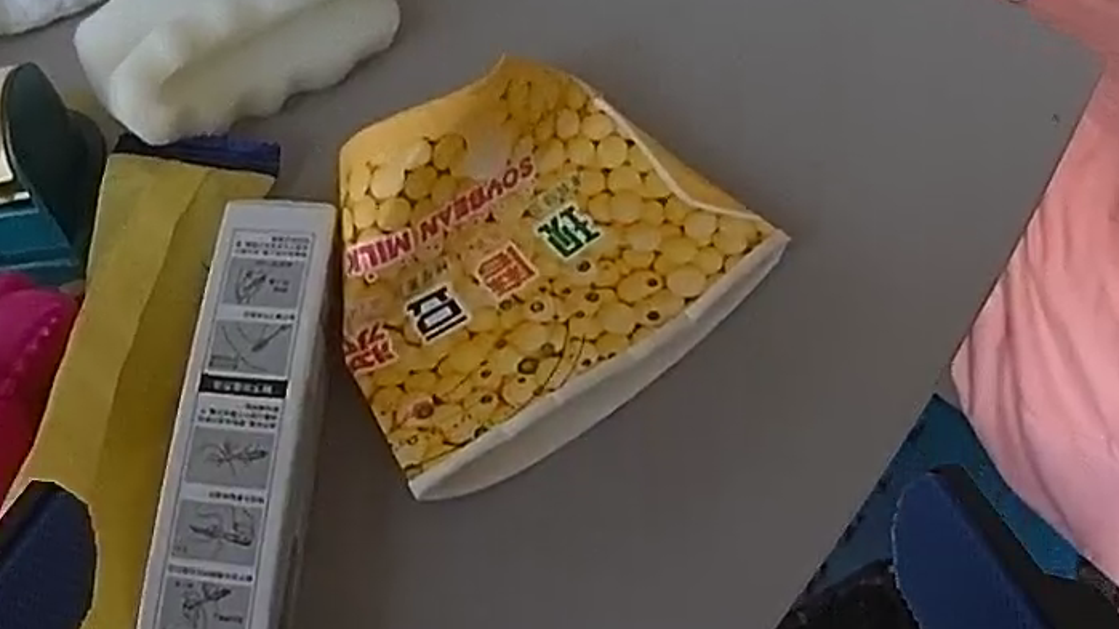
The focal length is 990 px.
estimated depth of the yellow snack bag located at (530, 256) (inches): 8.9
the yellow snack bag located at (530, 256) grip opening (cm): 9.2
